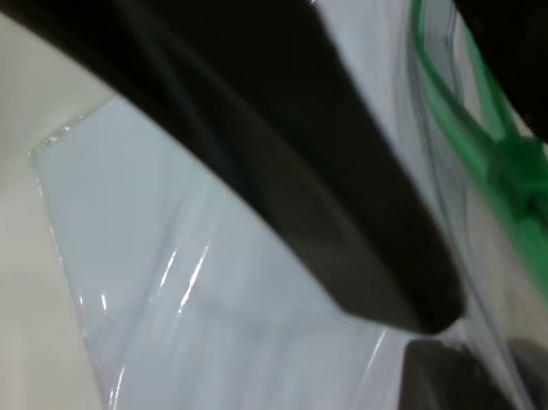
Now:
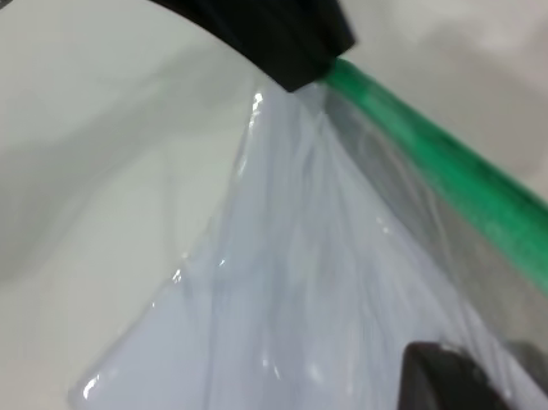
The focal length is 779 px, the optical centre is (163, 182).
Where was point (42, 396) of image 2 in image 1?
[30, 245]
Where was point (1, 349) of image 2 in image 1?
out of view
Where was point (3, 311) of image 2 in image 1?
out of view
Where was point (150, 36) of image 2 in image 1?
out of view
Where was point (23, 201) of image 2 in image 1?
[6, 27]
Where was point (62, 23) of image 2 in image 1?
out of view
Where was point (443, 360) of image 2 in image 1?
on the gripper
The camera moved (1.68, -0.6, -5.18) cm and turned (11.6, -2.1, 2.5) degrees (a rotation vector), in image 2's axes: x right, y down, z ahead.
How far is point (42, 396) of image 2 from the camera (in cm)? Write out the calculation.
Same point in image 1: (30, 245)
Lens distortion: small
With the camera's turn undone = (30, 245) rotated by (-11.6, 2.1, -2.5) degrees = (61, 413)
Parallax in x = 61 - 42 = 19 px
Pixels from centre = 61 - 163 = -102 px
Depth = (focal length * move right - pixels from centre * move ahead) / parallax = (779 * 1.68 - (-102) * (-5.18)) / 19 = (1308.72 - 528.36) / 19 = 780.36 / 19 = 41.1 cm
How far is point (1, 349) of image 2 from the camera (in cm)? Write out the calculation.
Same point in image 1: out of view, so can't triangulate
Depth ~ 44.7 cm
